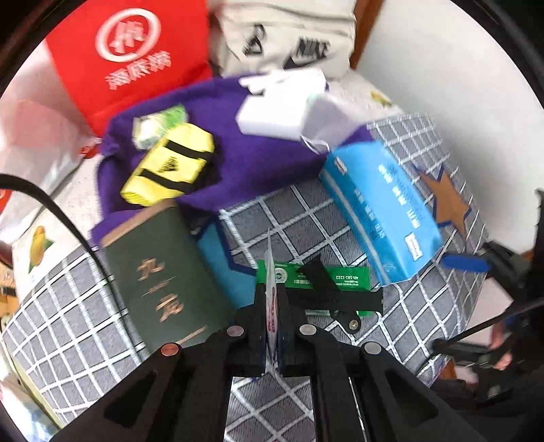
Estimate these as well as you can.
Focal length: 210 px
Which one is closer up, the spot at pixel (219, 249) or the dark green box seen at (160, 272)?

The dark green box seen at (160, 272)

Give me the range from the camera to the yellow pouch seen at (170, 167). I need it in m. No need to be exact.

0.20 m

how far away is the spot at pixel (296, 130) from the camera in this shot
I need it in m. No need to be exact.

0.24 m

